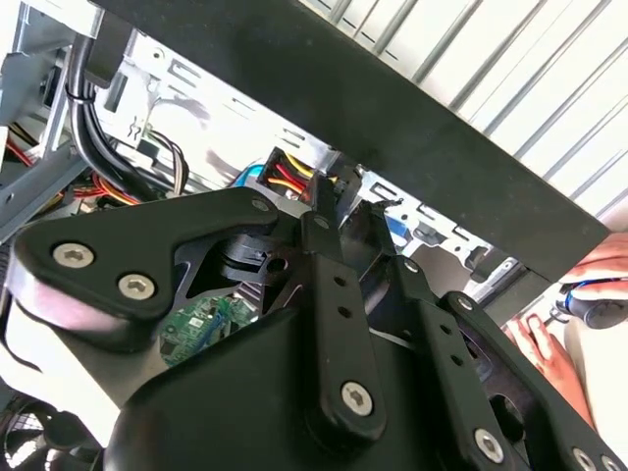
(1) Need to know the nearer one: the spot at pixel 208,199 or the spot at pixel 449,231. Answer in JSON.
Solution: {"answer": "spot at pixel 208,199"}
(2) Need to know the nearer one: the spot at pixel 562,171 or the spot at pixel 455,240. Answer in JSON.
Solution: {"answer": "spot at pixel 455,240"}
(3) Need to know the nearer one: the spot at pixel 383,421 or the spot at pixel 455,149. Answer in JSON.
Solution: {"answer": "spot at pixel 383,421"}
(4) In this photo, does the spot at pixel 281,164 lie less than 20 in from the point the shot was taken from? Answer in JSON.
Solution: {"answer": true}
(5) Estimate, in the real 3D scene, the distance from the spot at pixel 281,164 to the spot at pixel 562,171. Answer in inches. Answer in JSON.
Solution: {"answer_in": 11.9}
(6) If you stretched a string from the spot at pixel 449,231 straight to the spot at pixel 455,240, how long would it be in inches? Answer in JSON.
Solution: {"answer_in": 0.3}
